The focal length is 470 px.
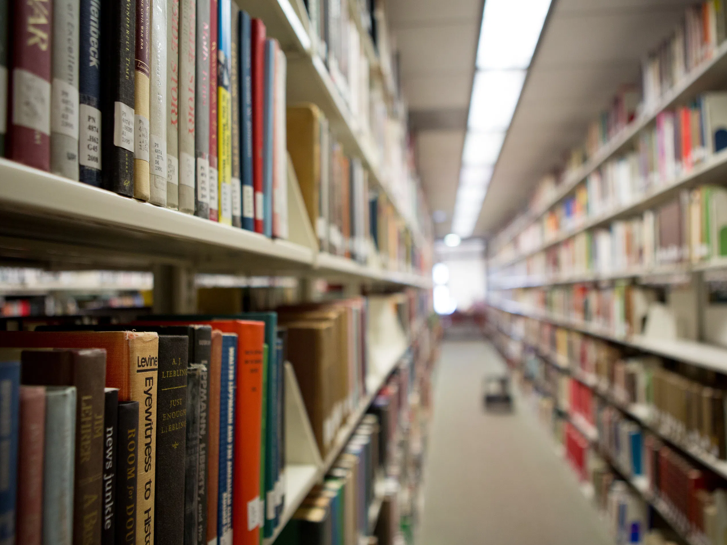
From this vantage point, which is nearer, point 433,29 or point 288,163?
point 288,163

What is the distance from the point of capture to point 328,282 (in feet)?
9.39

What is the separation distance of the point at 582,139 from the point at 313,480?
4.32 meters

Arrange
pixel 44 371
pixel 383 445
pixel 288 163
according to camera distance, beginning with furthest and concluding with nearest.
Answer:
1. pixel 383 445
2. pixel 288 163
3. pixel 44 371

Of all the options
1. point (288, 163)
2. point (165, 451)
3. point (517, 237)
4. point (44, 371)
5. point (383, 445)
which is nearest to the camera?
point (44, 371)

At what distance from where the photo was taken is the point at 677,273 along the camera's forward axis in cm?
260

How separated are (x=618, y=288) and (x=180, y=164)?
9.96 ft

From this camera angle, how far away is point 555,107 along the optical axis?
3593 millimetres

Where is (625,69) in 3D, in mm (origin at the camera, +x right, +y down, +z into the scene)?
(1675, -1297, 2965)

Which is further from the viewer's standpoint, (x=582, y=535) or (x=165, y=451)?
(x=582, y=535)

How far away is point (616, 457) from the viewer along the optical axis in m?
2.87

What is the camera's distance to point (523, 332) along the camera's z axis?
6373mm

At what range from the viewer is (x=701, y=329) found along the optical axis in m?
2.34

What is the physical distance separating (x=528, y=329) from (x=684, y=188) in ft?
13.0

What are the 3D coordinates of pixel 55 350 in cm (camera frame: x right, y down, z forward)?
(-23, 6, 35)

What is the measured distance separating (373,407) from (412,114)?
2771 mm

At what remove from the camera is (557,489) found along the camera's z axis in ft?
10.8

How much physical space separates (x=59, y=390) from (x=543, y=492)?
3.55 meters

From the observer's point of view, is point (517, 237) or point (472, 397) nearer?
point (472, 397)

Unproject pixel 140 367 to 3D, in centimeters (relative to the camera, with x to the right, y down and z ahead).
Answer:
(-20, 8, 42)

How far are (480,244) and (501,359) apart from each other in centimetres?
599

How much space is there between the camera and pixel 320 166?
1038 millimetres

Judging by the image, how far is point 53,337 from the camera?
0.42m
